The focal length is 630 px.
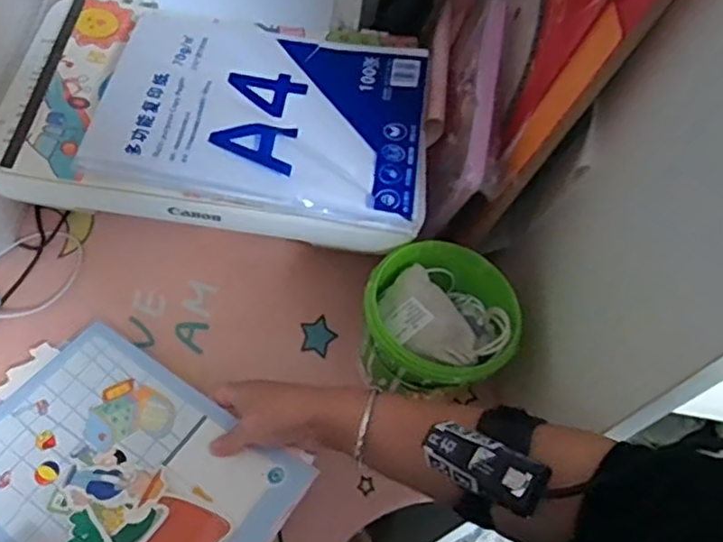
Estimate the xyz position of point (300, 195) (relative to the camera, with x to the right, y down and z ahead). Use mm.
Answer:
(-56, -64, 544)

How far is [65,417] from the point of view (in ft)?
1.790

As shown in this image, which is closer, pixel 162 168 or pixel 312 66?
pixel 162 168

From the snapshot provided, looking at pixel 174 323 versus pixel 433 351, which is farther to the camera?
pixel 174 323

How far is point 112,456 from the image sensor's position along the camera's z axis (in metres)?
0.521

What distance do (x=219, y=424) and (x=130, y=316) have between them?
177 mm

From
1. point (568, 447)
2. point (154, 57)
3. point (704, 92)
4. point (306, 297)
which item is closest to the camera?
point (568, 447)

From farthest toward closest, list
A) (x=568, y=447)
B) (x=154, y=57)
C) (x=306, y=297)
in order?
(x=306, y=297) > (x=154, y=57) > (x=568, y=447)

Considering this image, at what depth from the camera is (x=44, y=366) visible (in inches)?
22.65

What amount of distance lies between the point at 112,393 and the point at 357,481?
0.246 m

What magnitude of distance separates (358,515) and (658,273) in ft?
1.162

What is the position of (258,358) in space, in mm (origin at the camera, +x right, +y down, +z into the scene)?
(-110, 92, 648)

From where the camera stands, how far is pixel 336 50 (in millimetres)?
658

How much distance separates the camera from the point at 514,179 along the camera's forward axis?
1.874 feet

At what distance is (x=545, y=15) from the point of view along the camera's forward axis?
59.0cm

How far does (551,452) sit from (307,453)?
0.189m

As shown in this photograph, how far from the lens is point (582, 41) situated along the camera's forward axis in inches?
20.57

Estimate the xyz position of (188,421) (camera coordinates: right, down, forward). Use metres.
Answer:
(-0.157, 0.136, 0.545)

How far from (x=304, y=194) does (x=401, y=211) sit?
0.277ft

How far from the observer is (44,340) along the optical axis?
602mm

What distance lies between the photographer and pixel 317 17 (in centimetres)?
81.9

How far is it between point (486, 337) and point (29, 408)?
431 millimetres

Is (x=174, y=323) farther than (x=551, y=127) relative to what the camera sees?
Yes
